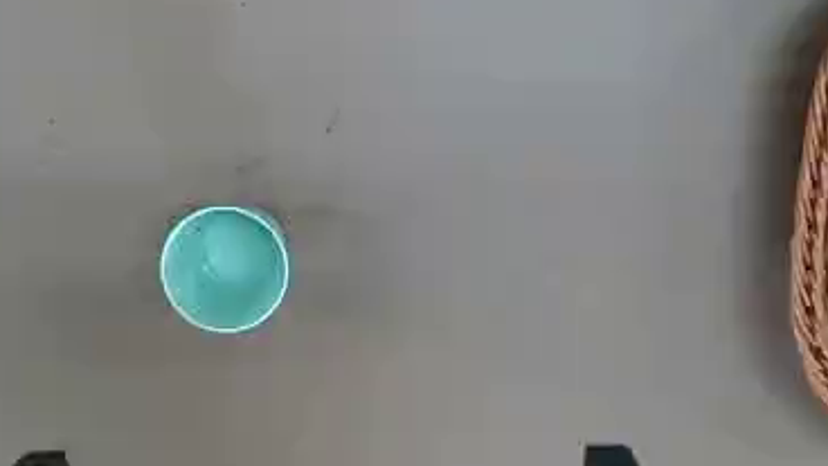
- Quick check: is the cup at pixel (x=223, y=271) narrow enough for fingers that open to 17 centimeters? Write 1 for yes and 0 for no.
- 1
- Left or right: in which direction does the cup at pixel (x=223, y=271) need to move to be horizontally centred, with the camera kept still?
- Right
